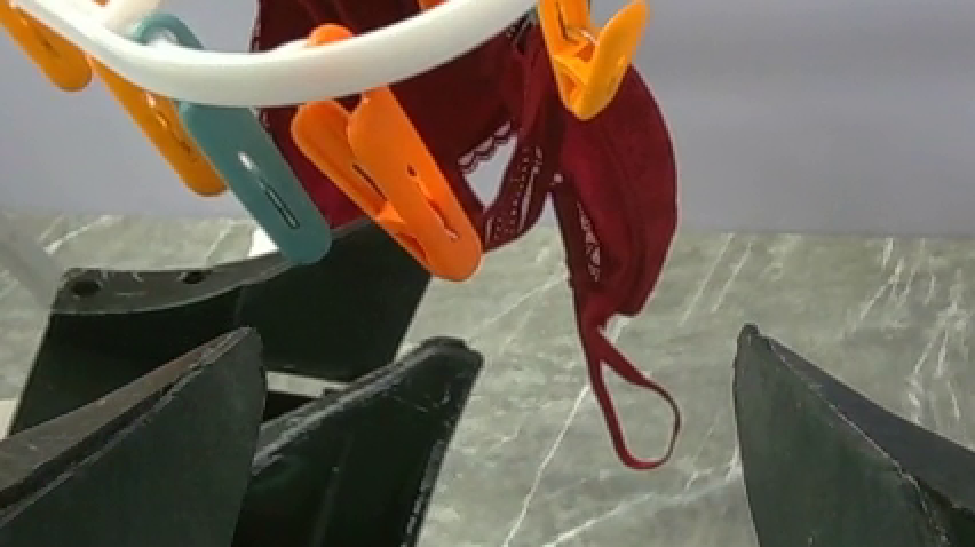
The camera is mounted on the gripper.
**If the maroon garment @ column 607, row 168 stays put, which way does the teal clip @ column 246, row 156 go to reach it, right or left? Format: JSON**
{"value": "right"}

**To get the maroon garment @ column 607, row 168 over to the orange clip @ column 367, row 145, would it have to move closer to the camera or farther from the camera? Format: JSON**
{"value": "closer"}

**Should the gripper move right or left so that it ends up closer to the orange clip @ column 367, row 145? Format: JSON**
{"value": "left"}

